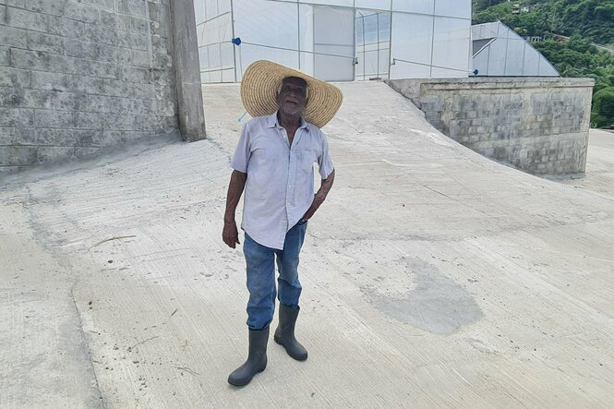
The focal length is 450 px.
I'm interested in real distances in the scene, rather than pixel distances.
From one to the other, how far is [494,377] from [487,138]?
1049 centimetres

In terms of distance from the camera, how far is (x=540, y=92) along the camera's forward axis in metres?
12.8

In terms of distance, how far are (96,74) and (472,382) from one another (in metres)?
6.08

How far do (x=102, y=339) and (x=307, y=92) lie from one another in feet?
5.88

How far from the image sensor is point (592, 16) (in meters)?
54.8

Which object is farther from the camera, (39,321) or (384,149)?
(384,149)

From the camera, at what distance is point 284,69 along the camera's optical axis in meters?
2.31

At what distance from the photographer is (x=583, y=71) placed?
37.2 meters

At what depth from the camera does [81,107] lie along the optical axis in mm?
6188

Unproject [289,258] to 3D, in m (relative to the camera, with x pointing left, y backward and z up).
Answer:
(0.09, -2.28, -0.27)

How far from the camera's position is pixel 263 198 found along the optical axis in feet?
7.22

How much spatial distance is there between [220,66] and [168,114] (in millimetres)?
7382

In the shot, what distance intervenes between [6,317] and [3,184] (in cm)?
359

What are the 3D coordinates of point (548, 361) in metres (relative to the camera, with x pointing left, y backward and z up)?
(-1.39, -2.61, -0.90)

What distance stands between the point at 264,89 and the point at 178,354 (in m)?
1.52

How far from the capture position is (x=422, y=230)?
4605 millimetres

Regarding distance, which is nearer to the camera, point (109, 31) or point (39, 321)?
point (39, 321)

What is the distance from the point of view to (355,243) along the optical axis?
13.7 ft

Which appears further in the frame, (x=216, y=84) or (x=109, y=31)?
(x=216, y=84)

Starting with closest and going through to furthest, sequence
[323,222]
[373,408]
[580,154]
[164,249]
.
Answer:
[373,408] → [164,249] → [323,222] → [580,154]

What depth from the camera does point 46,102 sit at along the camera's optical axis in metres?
5.84

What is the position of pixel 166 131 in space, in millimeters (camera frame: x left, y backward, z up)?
(2202, -7121, 1144)

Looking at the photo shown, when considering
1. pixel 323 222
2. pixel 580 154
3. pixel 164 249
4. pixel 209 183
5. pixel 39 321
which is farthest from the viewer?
pixel 580 154
